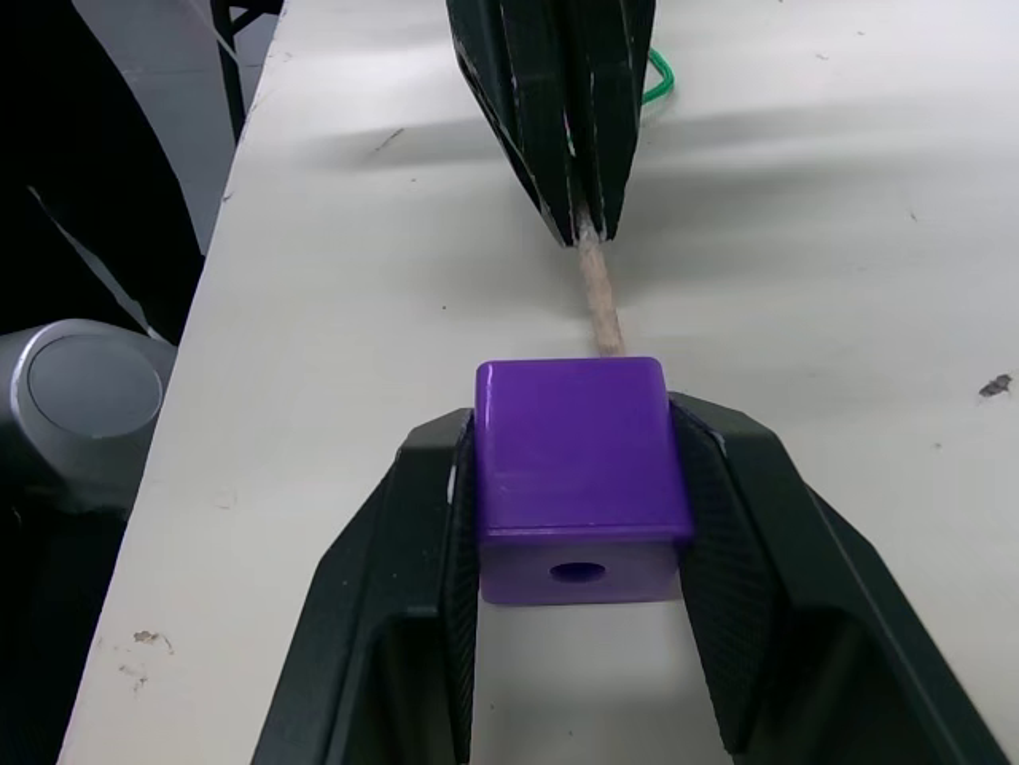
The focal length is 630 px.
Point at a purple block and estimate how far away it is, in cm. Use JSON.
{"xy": [583, 472], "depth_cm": 8.2}
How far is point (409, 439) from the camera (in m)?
0.082
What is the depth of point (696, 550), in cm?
7.7
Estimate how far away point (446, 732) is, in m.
0.065
